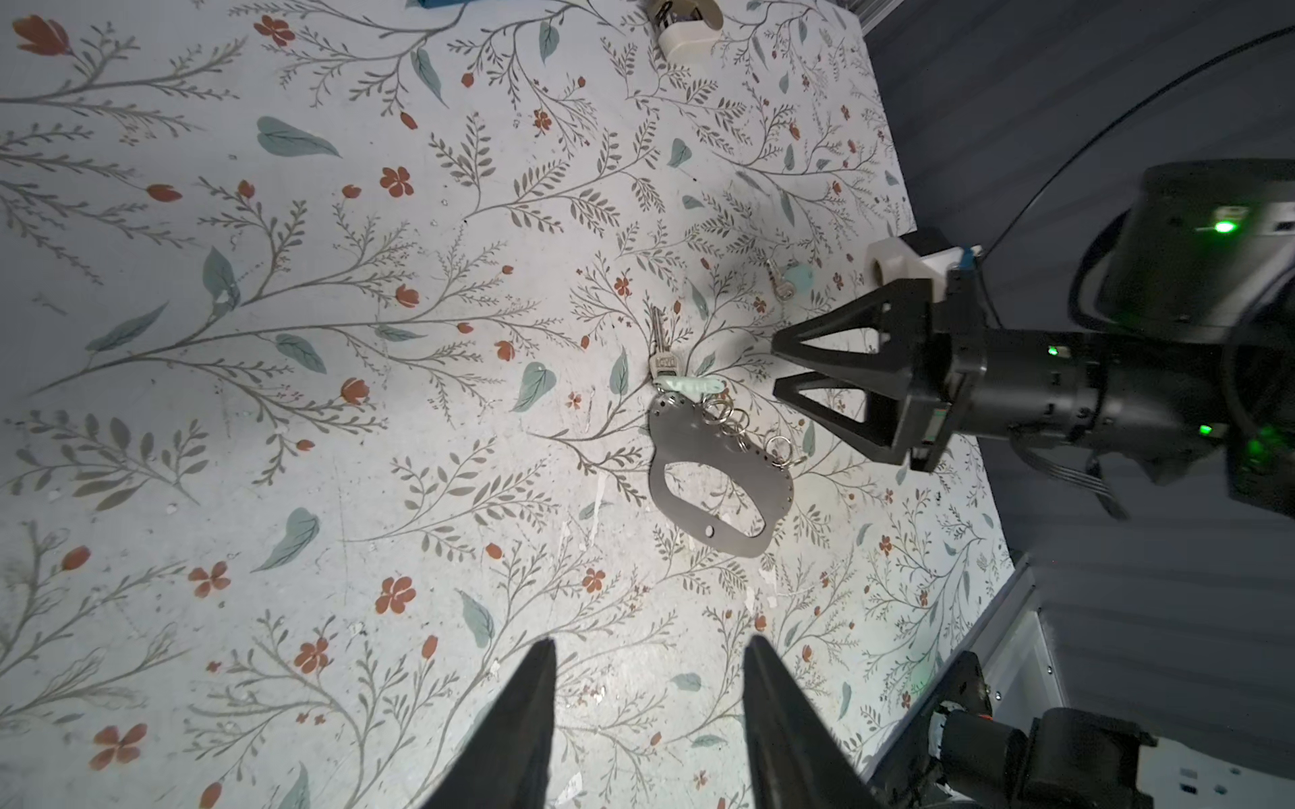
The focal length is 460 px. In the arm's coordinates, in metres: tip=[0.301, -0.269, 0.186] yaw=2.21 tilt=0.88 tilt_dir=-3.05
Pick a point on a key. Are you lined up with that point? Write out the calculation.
Key: pixel (658, 342)
Spot straight below the gripper: (462, 586)
Error right in the image ~ 0.119 m
Error up in the image ~ 0.148 m
Image right, in the arm's axes = (cos(yaw), sin(yaw)) = (cos(2.21), sin(2.21)) = (-0.597, 0.803)
Image up, in the arm's axes = (-sin(yaw), cos(yaw)) = (-0.803, -0.597)
Move = error right * image right + error up * image up = 0.119 * (-0.597, 0.803) + 0.148 * (-0.803, -0.597) = (-0.190, 0.007) m
Target = tip + move = (0.301, -0.269) + (-0.190, 0.007) = (0.111, -0.262) m
Distance to move = sqrt((-0.190)**2 + 0.007**2) = 0.190 m
Lined up (within 0.02 m)? 0.190 >= 0.02, so no
